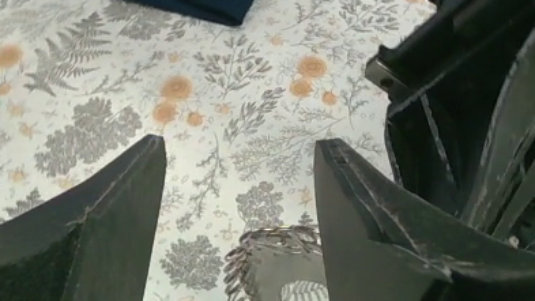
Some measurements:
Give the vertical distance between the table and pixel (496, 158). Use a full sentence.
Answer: Measured up from the table, pixel (496, 158) is at 38.3 cm.
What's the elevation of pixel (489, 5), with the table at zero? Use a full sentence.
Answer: Measured up from the table, pixel (489, 5) is at 40.6 cm.
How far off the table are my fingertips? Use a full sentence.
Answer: The fingertips are 40.7 cm off the table.
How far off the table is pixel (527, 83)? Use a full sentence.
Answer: Relative to the table, the height of pixel (527, 83) is 39.9 cm.
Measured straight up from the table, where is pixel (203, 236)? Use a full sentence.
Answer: Pixel (203, 236) is 0.0 cm above the table.
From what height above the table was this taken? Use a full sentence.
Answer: The camera is 53.4 cm above the table.
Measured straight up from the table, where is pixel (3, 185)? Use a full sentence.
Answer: Pixel (3, 185) is 0.0 cm above the table.
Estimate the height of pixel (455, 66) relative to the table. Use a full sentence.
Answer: Relative to the table, the height of pixel (455, 66) is 38.1 cm.
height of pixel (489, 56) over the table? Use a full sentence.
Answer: Relative to the table, the height of pixel (489, 56) is 38.9 cm.
